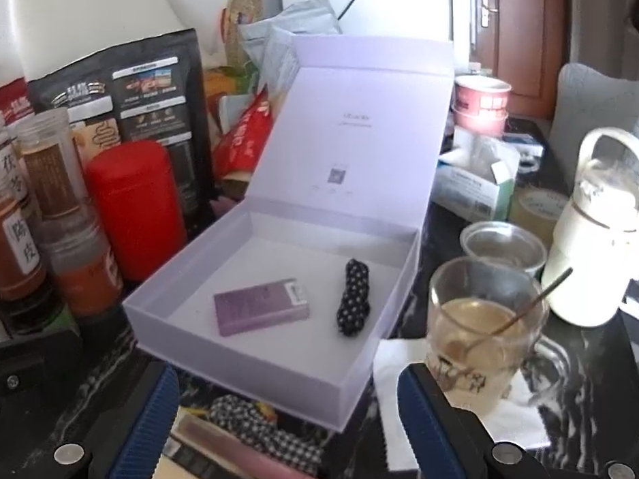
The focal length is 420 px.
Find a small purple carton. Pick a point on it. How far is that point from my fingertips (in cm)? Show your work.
Where the fingertips would meet: at (291, 372), depth ≈ 12.9 cm
Small purple carton: at (260, 314), depth ≈ 40.1 cm
Ahead = object depth - fingertip depth = 40.1 - 12.9 = 27.2 cm
Right of the fingertips ≈ -2.7 cm
Down from the fingertips ≈ 1.8 cm
Total distance = sqrt(ahead^2 + right^2 + down^2) = sqrt(27.2^2 + (-2.7)^2 + 1.8^2) = 27.4 cm
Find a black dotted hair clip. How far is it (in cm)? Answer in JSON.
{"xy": [352, 297], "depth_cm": 39.5}
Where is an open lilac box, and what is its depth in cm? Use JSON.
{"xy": [270, 379], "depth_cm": 31.1}
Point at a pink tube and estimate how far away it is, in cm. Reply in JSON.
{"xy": [277, 471], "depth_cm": 25.2}
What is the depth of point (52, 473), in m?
0.07
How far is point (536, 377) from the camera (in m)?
0.32
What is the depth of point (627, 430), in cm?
25.1
